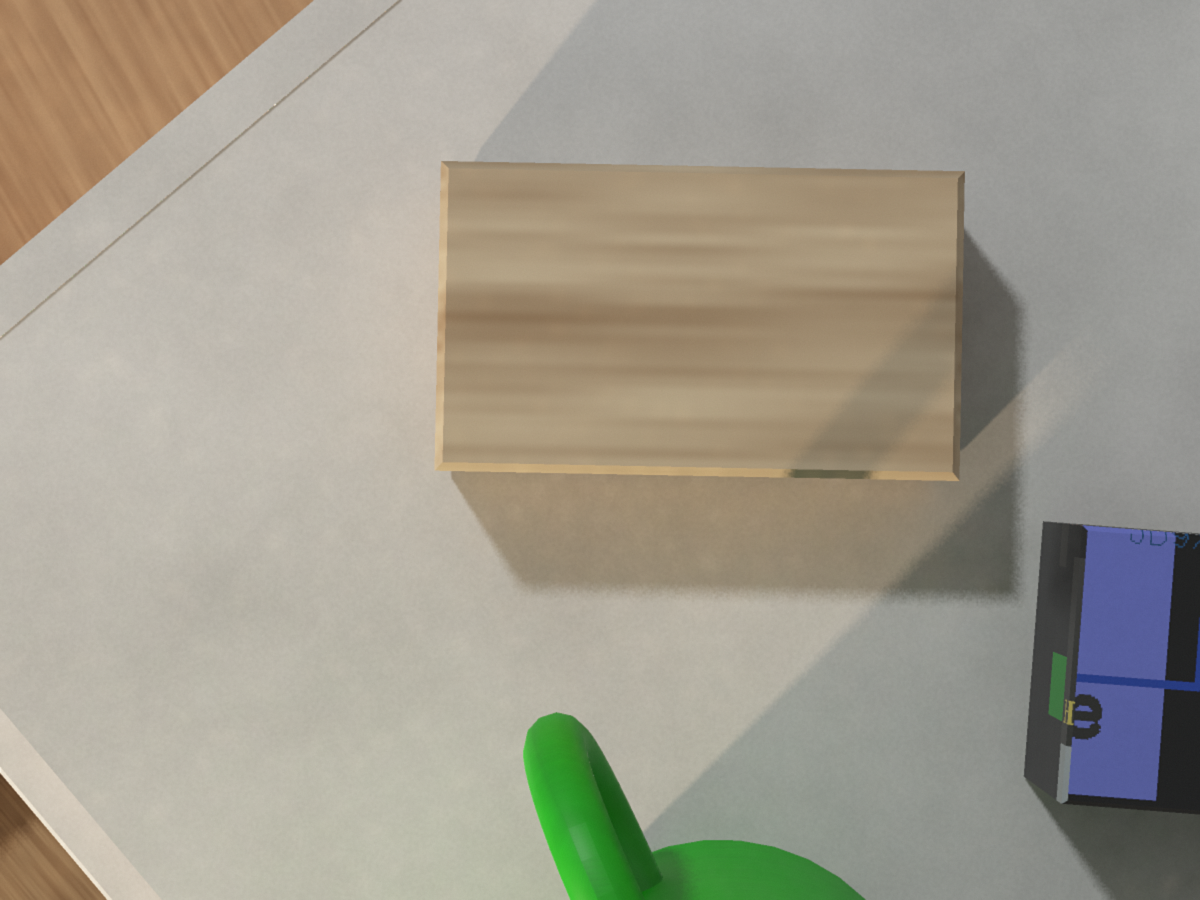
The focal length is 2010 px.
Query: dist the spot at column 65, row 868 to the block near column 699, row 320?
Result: 0.379 metres
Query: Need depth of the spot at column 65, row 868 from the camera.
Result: 0.637 metres
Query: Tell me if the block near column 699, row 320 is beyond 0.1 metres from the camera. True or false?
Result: true
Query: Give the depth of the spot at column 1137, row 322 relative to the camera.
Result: 0.376 metres
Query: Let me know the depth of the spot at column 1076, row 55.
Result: 0.377 metres
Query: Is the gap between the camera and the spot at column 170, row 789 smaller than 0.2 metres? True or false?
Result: false
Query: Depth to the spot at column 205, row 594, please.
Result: 0.376 metres
